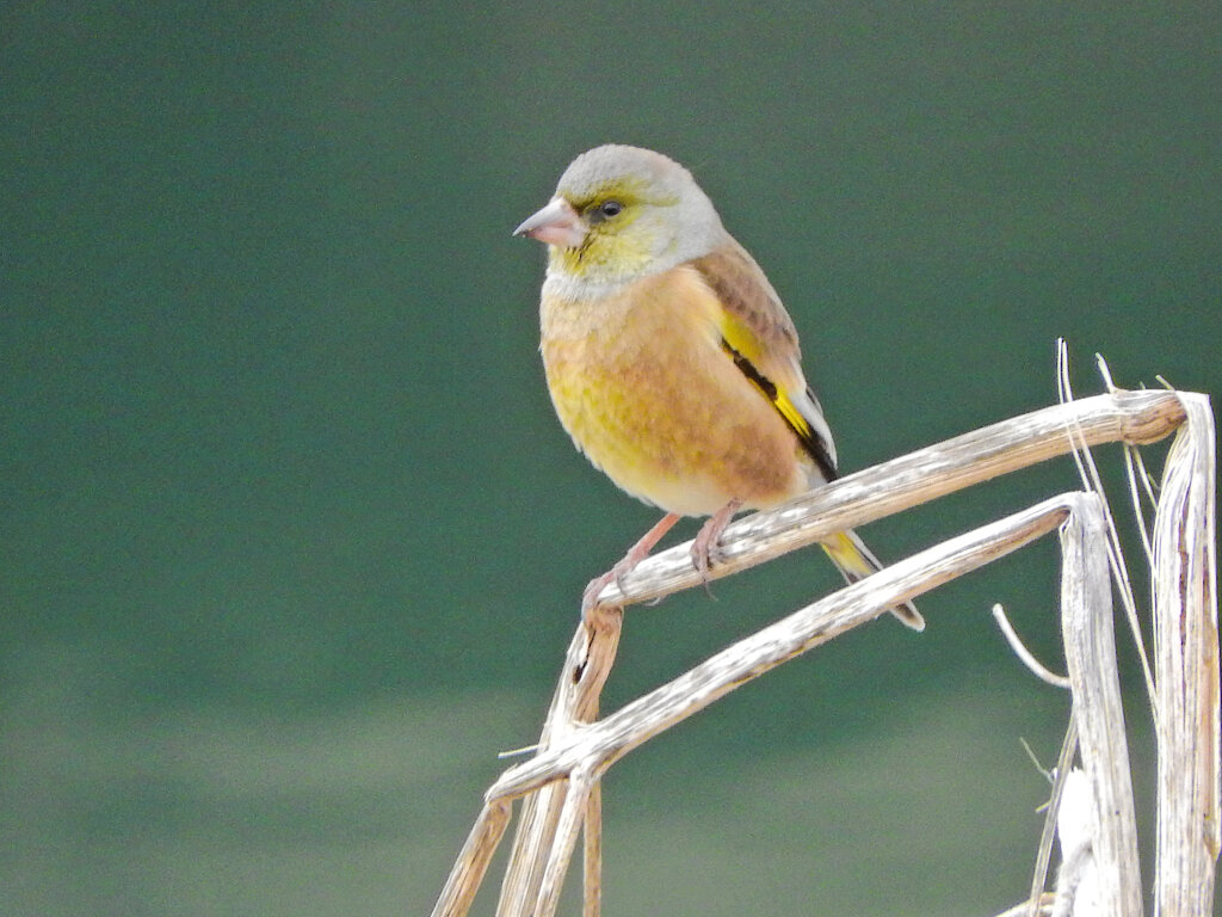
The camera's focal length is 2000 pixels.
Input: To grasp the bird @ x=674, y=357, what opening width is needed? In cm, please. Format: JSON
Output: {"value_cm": 5.5}
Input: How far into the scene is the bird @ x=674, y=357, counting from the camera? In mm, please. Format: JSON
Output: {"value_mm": 435}
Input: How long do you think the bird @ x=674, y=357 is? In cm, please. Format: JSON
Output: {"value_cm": 12.8}
